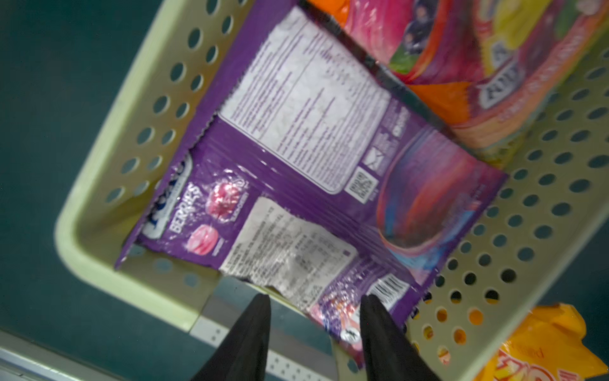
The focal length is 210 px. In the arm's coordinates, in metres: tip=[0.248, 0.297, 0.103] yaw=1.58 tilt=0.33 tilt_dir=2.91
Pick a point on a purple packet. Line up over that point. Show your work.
Purple packet: at (322, 196)
Going straight down, the gripper lands at: (308, 280)
Offset right in the image ~ 0.006 m
Offset up in the image ~ 0.044 m
Image right, in the arm's axes = (cos(yaw), sin(yaw)) = (cos(1.58), sin(1.58)) = (-0.009, 1.000)
Image up, in the arm's axes = (-sin(yaw), cos(yaw)) = (-1.000, -0.009)
Move = offset right * image right + offset up * image up = 0.006 * (-0.009, 1.000) + 0.044 * (-1.000, -0.009) = (-0.044, 0.006) m
Target = tip + move = (0.248, 0.297) + (-0.044, 0.006) = (0.204, 0.303) m
Length of the move = sqrt((-0.044)**2 + 0.006**2) = 0.044 m
Lined up to begin with (within 0.02 m)? 0.044 >= 0.02, so no
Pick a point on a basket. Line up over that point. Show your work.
Basket: at (548, 210)
Going straight down, the gripper lands at: (308, 280)
Offset right in the image ~ 0.146 m
Offset up in the image ~ 0.032 m
Image right, in the arm's axes = (cos(yaw), sin(yaw)) = (cos(1.58), sin(1.58)) = (-0.009, 1.000)
Image up, in the arm's axes = (-sin(yaw), cos(yaw)) = (-1.000, -0.009)
Move = offset right * image right + offset up * image up = 0.146 * (-0.009, 1.000) + 0.032 * (-1.000, -0.009) = (-0.033, 0.146) m
Target = tip + move = (0.248, 0.297) + (-0.033, 0.146) = (0.215, 0.443) m
Length of the move = sqrt((-0.033)**2 + 0.146**2) = 0.150 m
Lined up to begin with (within 0.02 m)? 0.150 >= 0.02, so no
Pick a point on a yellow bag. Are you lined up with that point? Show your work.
Yellow bag: at (544, 352)
Going straight down, the gripper lands at: (308, 280)
Offset right in the image ~ 0.186 m
Offset up in the image ~ -0.080 m
Image right, in the arm's axes = (cos(yaw), sin(yaw)) = (cos(1.58), sin(1.58)) = (-0.009, 1.000)
Image up, in the arm's axes = (-sin(yaw), cos(yaw)) = (-1.000, -0.009)
Move = offset right * image right + offset up * image up = 0.186 * (-0.009, 1.000) + (-0.080) * (-1.000, -0.009) = (0.078, 0.187) m
Target = tip + move = (0.248, 0.297) + (0.078, 0.187) = (0.326, 0.484) m
Length of the move = sqrt(0.078**2 + 0.187**2) = 0.203 m
Lined up (within 0.02 m)? 0.203 >= 0.02, so no
